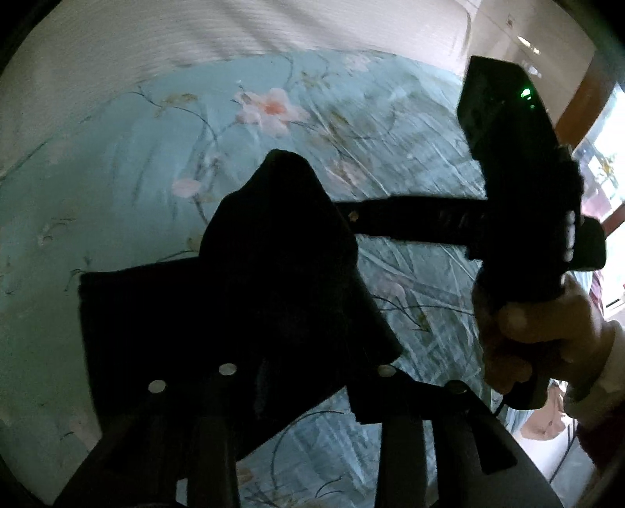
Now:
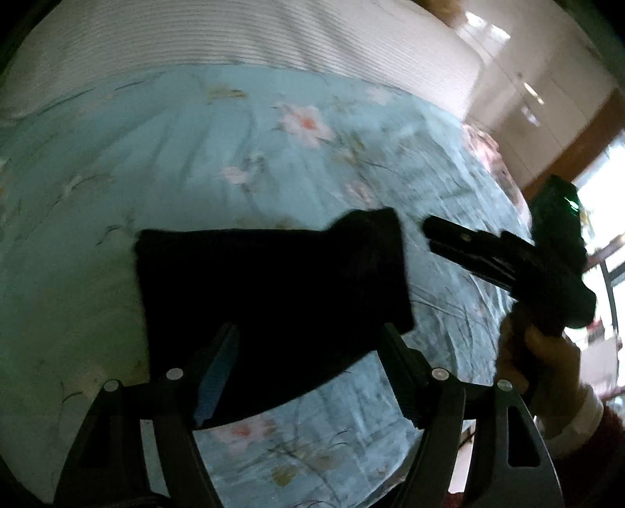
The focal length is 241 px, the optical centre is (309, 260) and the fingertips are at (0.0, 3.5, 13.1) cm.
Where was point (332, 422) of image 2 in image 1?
[319, 471]
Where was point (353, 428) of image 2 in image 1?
[347, 476]
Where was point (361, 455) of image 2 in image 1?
[359, 501]
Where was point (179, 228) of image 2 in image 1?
[123, 264]
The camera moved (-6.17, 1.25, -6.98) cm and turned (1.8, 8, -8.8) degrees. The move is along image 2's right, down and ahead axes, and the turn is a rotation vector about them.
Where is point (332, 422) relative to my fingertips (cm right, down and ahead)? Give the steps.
In image 1: (319, 471)
Lens distortion: too large to triangulate
Depth by eye ~ 20.6 cm
Right of the camera ~ 2.3 cm
Down from the camera ~ 16.7 cm
From the fingertips = (right, down, depth) - fingertips = (2.3, 16.7, 20.6) - (0.0, 3.5, 13.1) = (2.3, 13.2, 7.5) cm
Would the fingertips close on that exact spot? no
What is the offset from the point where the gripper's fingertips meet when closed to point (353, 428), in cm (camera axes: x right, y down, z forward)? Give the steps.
In image 1: (347, 476)
Lens distortion: too large to triangulate
Depth by eye ~ 20.8 cm
Right of the camera ~ 4.7 cm
Down from the camera ~ 17.9 cm
From the fingertips = (right, down, depth) - fingertips = (4.7, 17.9, 20.8) - (0.0, 3.5, 13.1) = (4.7, 14.4, 7.7) cm
Would the fingertips close on that exact spot? no
